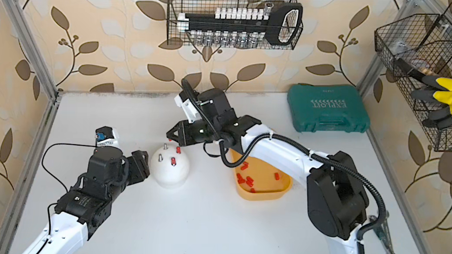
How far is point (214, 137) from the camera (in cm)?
74.4
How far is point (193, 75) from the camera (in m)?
1.21
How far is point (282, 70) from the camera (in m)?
1.19
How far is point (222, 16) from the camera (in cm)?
84.0
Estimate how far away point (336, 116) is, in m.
1.10
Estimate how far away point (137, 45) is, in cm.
110.5
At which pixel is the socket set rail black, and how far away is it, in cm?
(280, 24), 85.6 cm
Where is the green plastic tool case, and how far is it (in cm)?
(314, 108), 112.5 cm
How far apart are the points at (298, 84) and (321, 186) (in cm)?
77.7
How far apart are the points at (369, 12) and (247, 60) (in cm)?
40.1
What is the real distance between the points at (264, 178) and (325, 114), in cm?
32.9
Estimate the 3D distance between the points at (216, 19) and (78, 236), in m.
0.61
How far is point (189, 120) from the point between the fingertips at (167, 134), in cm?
11.2
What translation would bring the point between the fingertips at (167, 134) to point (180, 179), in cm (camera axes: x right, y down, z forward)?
3.6, 12.8, 1.2
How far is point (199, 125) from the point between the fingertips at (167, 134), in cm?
13.6
